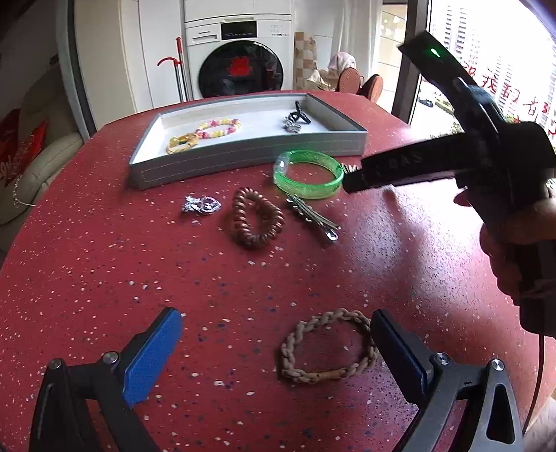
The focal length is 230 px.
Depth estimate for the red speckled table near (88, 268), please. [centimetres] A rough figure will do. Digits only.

16

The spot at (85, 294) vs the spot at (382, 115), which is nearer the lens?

spot at (85, 294)

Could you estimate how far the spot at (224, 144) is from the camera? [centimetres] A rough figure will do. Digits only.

23

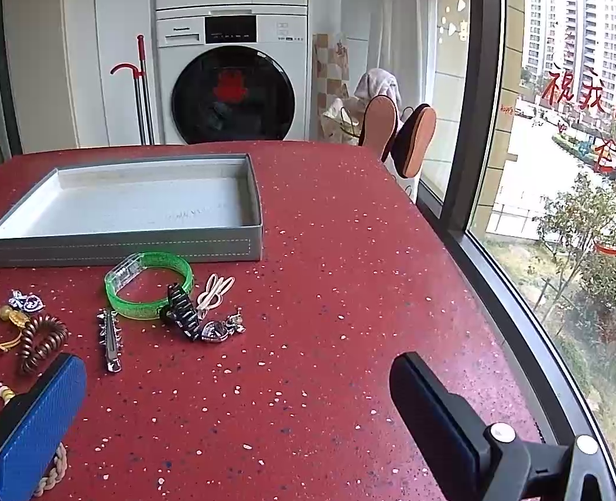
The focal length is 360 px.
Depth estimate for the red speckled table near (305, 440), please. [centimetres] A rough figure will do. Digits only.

19

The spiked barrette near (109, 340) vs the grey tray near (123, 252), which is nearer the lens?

spiked barrette

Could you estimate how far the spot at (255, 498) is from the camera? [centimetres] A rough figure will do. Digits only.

15

